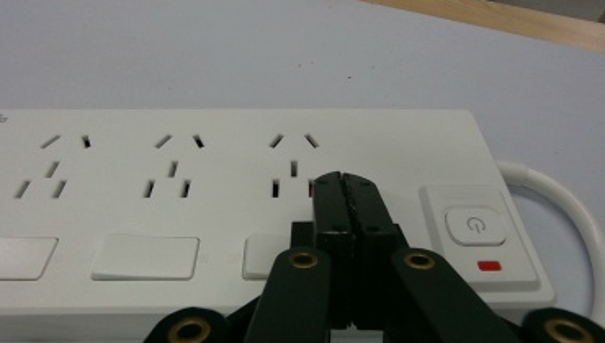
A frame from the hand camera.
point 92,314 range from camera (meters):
0.10
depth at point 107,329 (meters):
0.10
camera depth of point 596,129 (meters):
0.18
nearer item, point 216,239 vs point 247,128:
point 216,239
